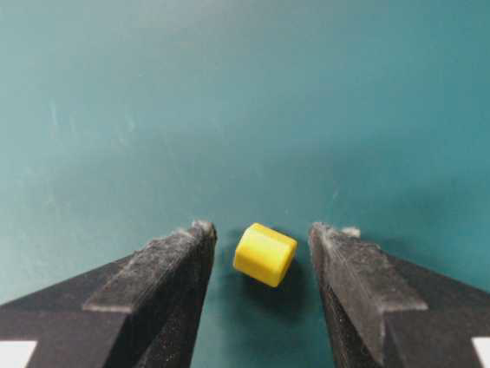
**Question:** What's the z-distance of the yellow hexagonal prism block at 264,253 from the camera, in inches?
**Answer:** Depth: 6 inches.

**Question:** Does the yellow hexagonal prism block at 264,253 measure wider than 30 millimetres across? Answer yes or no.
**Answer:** no

